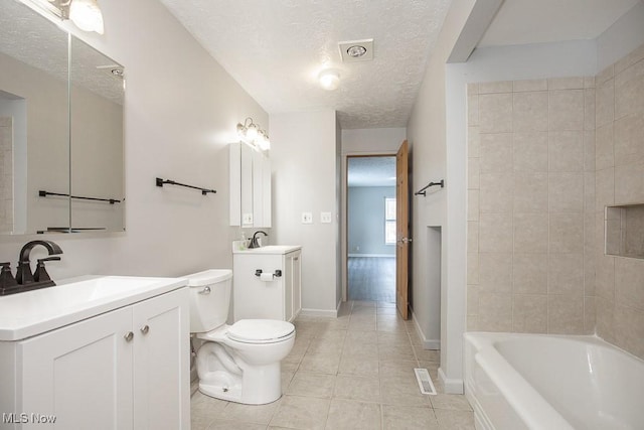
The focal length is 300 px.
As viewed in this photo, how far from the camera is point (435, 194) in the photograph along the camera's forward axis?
2281mm

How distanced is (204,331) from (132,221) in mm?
769

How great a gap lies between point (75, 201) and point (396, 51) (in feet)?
7.24

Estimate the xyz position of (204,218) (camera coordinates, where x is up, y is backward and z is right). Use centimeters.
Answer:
(-2, -221, -86)

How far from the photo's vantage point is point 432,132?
7.78ft

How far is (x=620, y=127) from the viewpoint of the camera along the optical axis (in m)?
1.60

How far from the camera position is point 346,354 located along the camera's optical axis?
2.48 meters

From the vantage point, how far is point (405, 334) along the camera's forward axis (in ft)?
9.68

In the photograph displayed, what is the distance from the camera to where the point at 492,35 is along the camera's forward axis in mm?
1781

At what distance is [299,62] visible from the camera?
2.43m

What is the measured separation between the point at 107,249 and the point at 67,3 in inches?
40.0

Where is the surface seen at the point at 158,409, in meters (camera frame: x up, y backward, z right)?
(-0.69, -1.08, -0.58)

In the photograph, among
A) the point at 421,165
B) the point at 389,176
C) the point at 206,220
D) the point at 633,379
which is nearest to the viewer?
the point at 633,379

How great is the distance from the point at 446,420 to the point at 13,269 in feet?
6.82

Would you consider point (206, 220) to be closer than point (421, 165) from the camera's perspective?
Yes

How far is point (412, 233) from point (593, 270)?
6.06ft

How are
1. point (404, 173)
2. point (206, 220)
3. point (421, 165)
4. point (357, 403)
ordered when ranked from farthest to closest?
point (404, 173) > point (421, 165) > point (206, 220) > point (357, 403)

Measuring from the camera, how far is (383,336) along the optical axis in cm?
289

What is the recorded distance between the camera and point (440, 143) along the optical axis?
210 cm

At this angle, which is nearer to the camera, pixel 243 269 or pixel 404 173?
pixel 243 269

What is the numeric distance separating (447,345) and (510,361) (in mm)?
363

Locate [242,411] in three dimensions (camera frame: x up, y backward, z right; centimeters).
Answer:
(-113, -175, -46)

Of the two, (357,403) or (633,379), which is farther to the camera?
(357,403)
